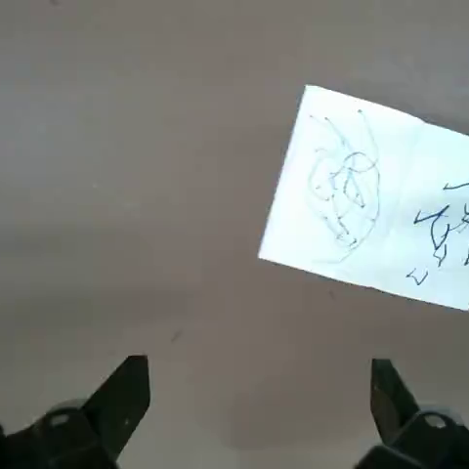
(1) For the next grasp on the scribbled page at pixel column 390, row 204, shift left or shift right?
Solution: It's right for the scribbled page at pixel column 390, row 204.
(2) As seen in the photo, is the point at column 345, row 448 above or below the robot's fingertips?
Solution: The point at column 345, row 448 appears below the robot's fingertips in the photo.
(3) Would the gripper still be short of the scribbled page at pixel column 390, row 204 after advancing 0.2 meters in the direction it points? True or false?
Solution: true
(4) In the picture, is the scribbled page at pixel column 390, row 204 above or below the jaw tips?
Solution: The scribbled page at pixel column 390, row 204 appears above the jaw tips in the picture.
